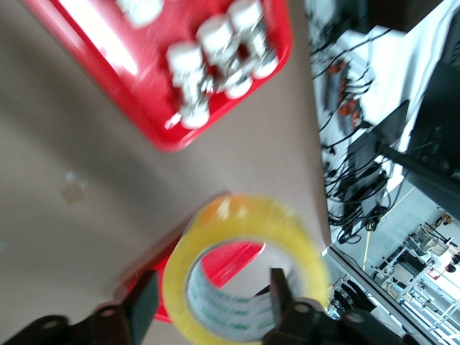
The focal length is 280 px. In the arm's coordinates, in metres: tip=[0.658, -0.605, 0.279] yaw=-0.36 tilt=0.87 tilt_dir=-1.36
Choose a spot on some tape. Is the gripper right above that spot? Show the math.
Tape: at (210, 315)
Spot straight below the gripper: (93, 87)
Error right in the picture ~ -0.002 m
Error up in the picture ~ -0.095 m
Picture right, in the arm's axes = (cos(yaw), sin(yaw)) = (cos(-0.36), sin(-0.36)) = (0.936, -0.352)
Picture up, in the arm's axes = (-sin(yaw), cos(yaw)) = (0.352, 0.936)
Move = error right * picture right + error up * picture up = -0.002 * (0.936, -0.352) + (-0.095) * (0.352, 0.936) = (-0.035, -0.088) m
Goal = tip + move = (0.658, -0.605) + (-0.035, -0.088) = (0.623, -0.693) m
Distance to move = sqrt((-0.035)**2 + (-0.088)**2) = 0.095 m
Lined up (within 0.02 m)? 0.095 >= 0.02, so no
